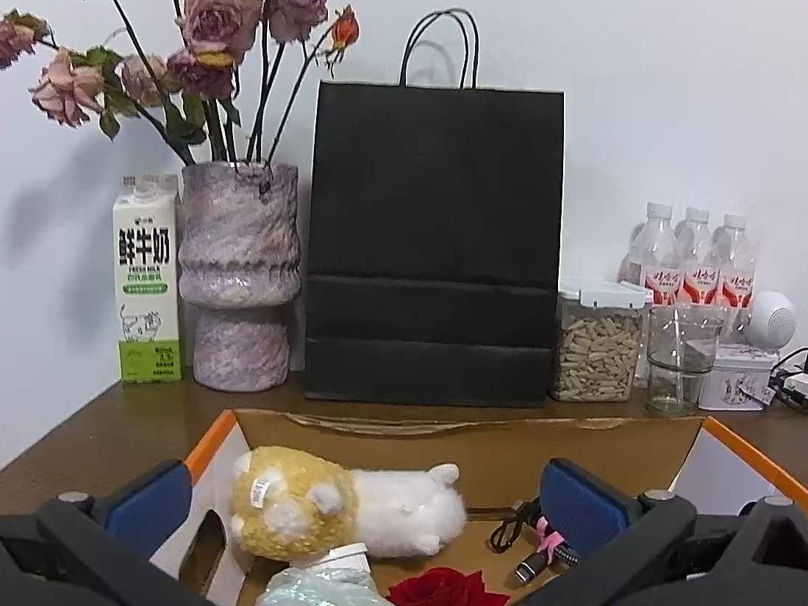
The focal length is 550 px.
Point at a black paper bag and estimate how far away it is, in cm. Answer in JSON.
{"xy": [434, 248], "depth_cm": 54.4}
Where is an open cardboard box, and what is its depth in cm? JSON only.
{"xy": [467, 435], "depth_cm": 34.1}
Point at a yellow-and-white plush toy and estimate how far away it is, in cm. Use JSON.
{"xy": [342, 509], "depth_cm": 23.3}
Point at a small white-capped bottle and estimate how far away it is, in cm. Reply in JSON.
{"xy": [331, 579], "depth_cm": 20.4}
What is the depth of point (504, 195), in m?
0.526
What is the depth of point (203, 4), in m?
0.400
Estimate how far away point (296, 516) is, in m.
0.228
